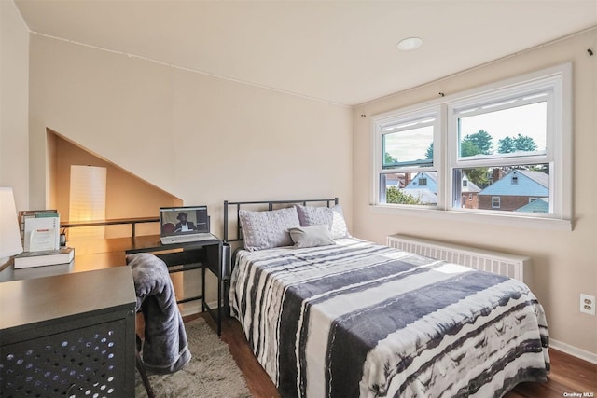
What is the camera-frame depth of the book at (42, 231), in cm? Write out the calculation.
Edge pixels: (39, 210), (39, 251)
True span parallel to the image plane ≈ 22.6 cm
Span in pixels = 251 − 210 = 41 px
Focal length ≈ 280 px
Distance from the camera = focal length × true span ÷ span in pixels = 280 × 22.6 ÷ 41 = 154.3 cm
